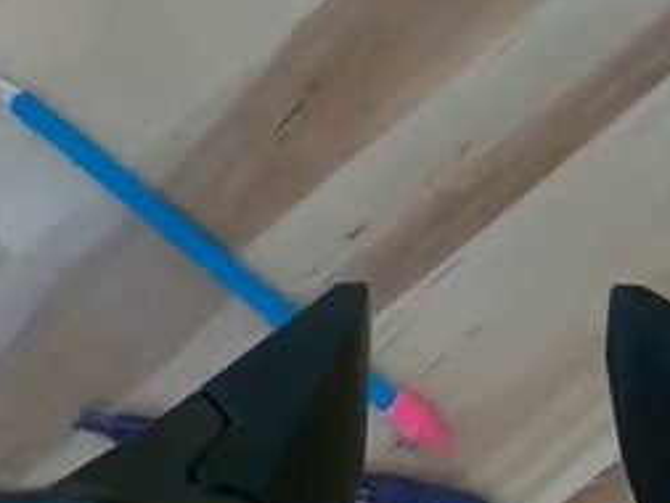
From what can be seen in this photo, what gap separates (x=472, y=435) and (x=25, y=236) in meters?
0.160

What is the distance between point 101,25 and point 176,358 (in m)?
0.110

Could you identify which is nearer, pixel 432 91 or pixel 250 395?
pixel 250 395

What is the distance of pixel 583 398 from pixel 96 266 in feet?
0.544

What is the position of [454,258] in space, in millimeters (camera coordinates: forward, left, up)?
(280, -39, -2)

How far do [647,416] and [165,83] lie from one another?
220 millimetres

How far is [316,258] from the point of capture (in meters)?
0.283

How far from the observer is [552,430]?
0.286m

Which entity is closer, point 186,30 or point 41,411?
point 186,30

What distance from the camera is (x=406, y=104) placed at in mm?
274

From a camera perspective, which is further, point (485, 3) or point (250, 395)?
point (485, 3)

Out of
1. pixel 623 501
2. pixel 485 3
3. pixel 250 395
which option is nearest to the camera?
pixel 250 395

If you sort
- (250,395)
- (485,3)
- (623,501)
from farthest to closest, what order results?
(623,501) > (485,3) > (250,395)

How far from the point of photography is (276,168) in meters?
0.280

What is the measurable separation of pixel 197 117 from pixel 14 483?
0.136 meters

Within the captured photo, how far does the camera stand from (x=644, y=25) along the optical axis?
0.264m

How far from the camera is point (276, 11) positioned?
0.272 meters

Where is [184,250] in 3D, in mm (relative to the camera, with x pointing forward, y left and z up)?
(282, 47, 1)

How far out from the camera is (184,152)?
11.07 inches

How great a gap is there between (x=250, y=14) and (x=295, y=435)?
225 millimetres

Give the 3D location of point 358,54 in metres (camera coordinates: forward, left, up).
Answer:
(0.273, -0.008, 0.064)

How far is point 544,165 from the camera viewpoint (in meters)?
0.274

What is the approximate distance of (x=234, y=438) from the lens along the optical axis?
6.9 centimetres
